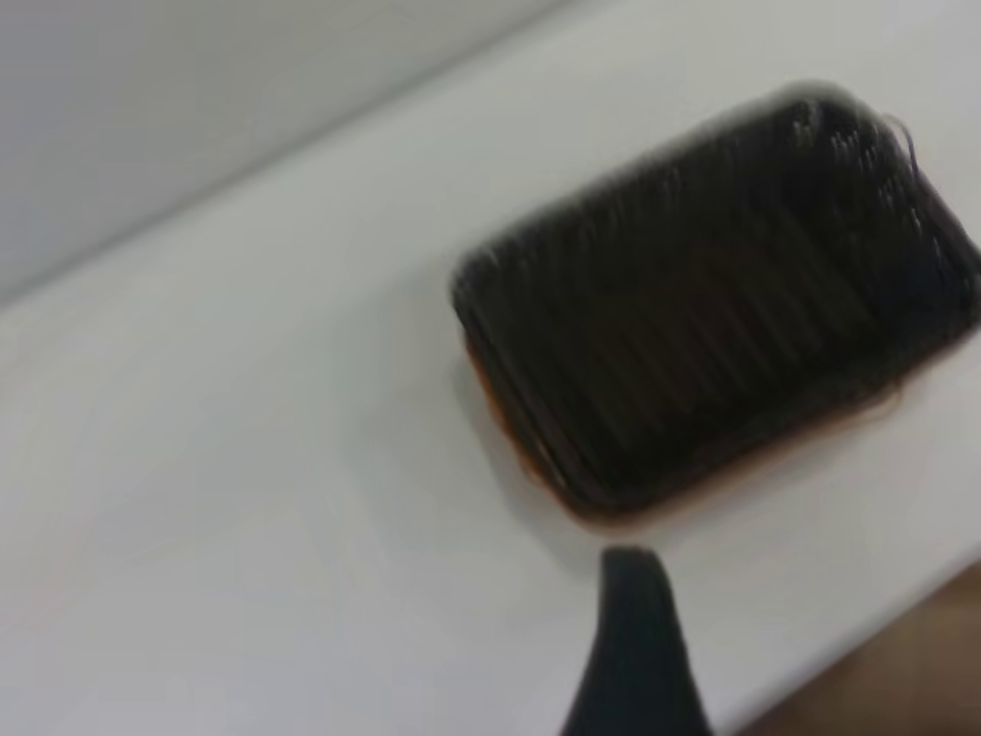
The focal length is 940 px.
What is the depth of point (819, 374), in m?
0.616
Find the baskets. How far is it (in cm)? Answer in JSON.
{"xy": [719, 307], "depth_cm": 64.1}
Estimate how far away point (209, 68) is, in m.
0.700
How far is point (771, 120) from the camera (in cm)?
63.6
